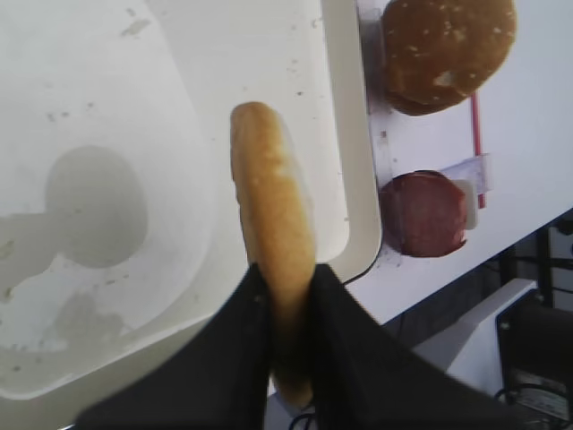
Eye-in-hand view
### Which is more close to camera, pixel column 146, row 109 or pixel column 516, row 377?
pixel column 146, row 109

### does the camera sit more than 70 centimeters from pixel column 459, row 305
True or false?
false

### What is the depth value of pixel column 13, row 133? Answer in centimeters.
20.0

